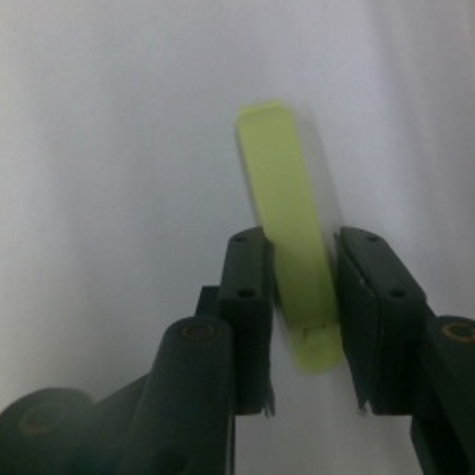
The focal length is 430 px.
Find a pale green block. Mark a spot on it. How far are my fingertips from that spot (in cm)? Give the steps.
Where the fingertips would meet: pixel (298, 269), depth ≈ 11.2 cm
Pale green block: pixel (291, 232), depth ≈ 9.2 cm
Forward = object depth - fingertip depth = 9.2 - 11.2 = -2.0 cm
Right of the fingertips ≈ -0.3 cm
Down from the fingertips ≈ -0.9 cm
Distance = √(forward² + right² + down²) = √((-2.0)² + (-0.3)² + (-0.9)²) = 2.2 cm
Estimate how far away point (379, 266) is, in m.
0.080
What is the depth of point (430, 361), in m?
0.066
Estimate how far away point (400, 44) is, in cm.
10.9
